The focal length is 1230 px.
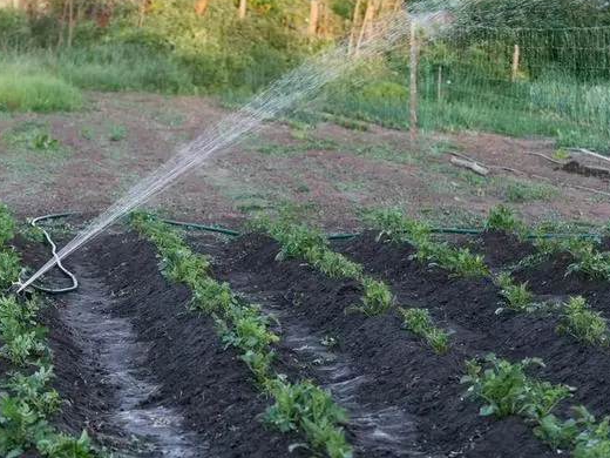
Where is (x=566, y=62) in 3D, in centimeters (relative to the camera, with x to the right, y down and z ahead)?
(356, -226, 1678)

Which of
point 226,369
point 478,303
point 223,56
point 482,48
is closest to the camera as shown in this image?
point 226,369

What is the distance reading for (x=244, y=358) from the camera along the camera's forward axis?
6.32 meters

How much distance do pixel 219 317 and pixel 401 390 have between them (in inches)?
56.8

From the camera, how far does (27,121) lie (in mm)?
16998

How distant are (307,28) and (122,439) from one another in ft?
73.7

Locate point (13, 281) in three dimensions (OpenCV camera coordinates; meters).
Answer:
(-1.93, 0.35, 8.15)

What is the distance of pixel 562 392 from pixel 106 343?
11.2 feet

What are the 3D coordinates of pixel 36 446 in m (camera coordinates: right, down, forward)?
(-1.06, 0.86, 4.88)

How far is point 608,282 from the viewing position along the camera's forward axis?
8.68m

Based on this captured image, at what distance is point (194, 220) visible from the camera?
39.4 feet

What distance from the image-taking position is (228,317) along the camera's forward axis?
24.3 feet

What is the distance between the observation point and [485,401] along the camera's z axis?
5922mm

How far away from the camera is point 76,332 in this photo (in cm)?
803

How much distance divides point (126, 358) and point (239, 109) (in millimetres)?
13282

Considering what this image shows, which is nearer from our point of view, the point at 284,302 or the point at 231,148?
the point at 284,302

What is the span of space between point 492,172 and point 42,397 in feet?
33.9

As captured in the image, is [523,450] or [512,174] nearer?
[523,450]

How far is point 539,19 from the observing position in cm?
1799

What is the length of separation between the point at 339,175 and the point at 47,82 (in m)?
6.95

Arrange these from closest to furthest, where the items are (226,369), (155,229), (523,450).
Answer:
(523,450) → (226,369) → (155,229)

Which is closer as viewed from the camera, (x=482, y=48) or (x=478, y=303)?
(x=478, y=303)

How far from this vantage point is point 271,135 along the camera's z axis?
17321 mm
